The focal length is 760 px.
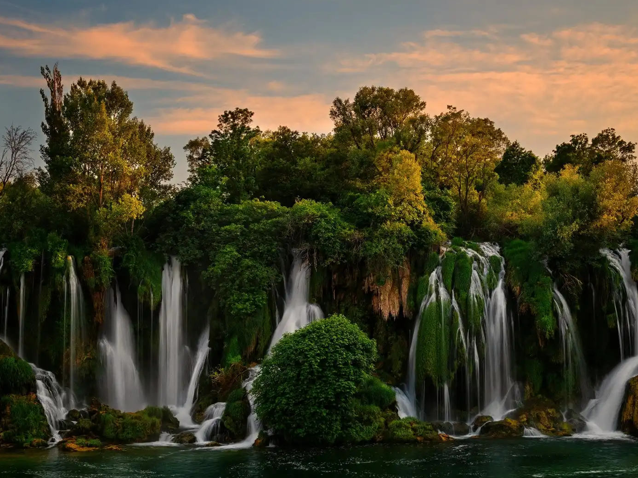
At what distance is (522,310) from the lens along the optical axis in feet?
131

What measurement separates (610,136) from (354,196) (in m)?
20.0

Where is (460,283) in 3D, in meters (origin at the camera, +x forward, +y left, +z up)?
(40.34, -7.57, -2.41)

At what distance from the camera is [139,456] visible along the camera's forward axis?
99.1ft

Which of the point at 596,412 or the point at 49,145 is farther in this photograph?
the point at 49,145

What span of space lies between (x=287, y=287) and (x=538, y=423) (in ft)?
51.7

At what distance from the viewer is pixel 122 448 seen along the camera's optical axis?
32.3 m

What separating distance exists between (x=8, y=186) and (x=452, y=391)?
94.3ft

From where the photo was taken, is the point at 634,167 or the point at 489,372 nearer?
the point at 489,372

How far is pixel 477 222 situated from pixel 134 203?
22722 millimetres

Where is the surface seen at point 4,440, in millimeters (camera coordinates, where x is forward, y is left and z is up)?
(33517, 13582, -8727)

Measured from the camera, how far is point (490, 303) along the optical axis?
40177mm

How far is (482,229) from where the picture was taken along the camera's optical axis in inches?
1959

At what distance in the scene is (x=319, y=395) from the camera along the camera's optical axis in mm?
31773

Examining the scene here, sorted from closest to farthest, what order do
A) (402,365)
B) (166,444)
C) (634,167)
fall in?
1. (166,444)
2. (402,365)
3. (634,167)

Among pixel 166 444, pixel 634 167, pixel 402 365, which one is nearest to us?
pixel 166 444

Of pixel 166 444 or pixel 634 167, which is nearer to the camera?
pixel 166 444

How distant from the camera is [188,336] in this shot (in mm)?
43037

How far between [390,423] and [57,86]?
95.7ft

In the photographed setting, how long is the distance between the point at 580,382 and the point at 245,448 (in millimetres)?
18260

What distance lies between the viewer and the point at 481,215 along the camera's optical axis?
5130cm

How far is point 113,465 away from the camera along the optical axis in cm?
2791

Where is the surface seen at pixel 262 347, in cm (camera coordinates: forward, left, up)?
(4048, 297, -581)
